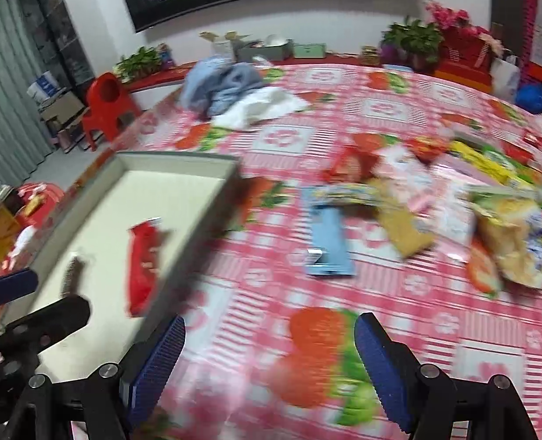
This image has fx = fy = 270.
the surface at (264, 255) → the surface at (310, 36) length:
1596 mm
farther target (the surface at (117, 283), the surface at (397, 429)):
The surface at (117, 283)
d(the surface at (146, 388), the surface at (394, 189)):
252 mm
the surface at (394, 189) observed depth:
243 mm
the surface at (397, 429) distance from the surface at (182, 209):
281 mm
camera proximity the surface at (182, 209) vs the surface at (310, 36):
The surface at (182, 209)
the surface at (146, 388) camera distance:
66 mm
